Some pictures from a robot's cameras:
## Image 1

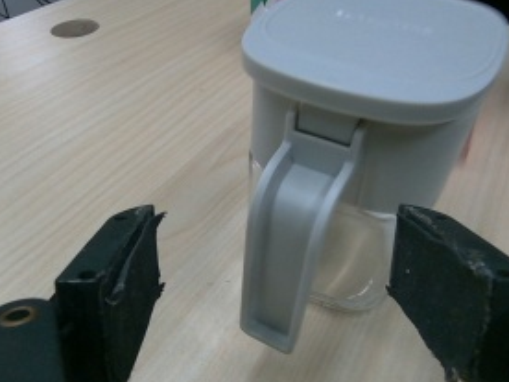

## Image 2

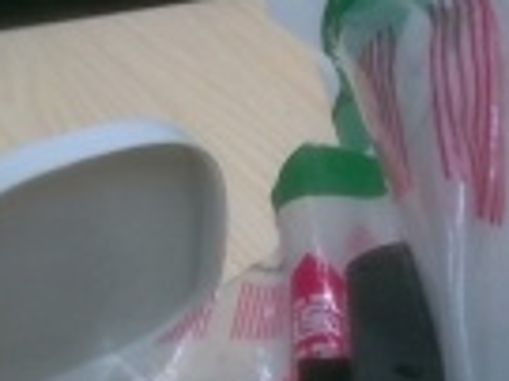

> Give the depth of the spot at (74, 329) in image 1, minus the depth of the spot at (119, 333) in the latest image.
-6.2 inches
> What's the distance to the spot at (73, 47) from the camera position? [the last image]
around 21.8 inches
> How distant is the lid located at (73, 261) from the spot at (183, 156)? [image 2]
around 1.4 inches
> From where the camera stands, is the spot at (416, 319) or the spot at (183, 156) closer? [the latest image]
the spot at (416, 319)
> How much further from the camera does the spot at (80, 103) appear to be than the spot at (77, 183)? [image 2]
around 12.6 inches
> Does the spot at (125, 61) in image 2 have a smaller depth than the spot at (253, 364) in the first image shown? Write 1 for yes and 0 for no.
0
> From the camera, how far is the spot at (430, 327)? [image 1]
around 3.4 inches
